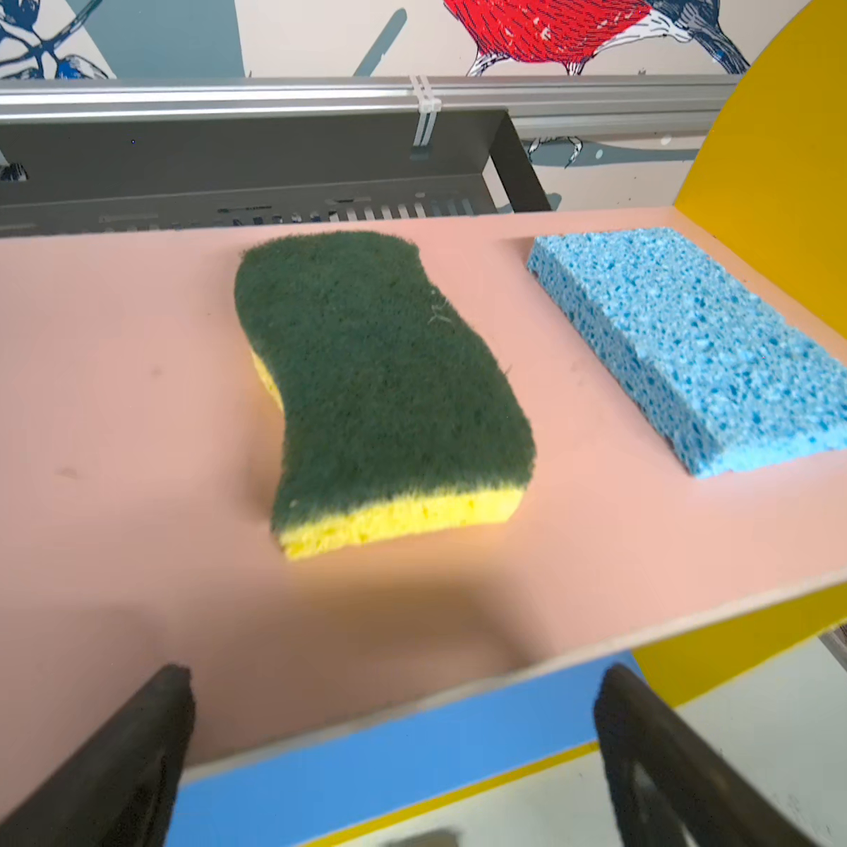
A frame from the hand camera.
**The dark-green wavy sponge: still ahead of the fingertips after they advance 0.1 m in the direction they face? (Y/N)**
N

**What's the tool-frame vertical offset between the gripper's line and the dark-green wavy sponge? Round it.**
up: 0.04 m

